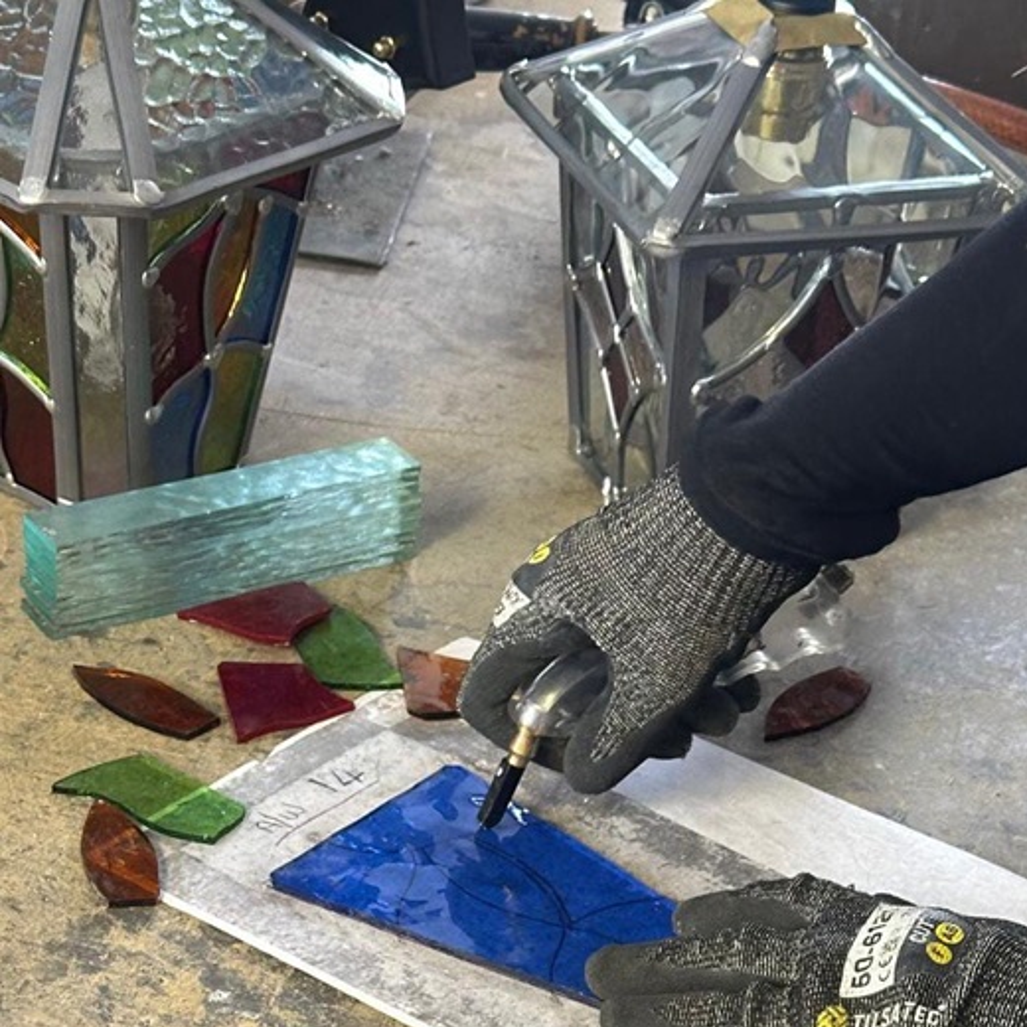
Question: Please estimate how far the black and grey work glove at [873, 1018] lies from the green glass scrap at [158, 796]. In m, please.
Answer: 0.34 m.

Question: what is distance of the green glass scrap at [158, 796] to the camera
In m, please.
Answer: 1.38 m.

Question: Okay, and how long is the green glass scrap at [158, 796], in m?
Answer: 0.08 m.

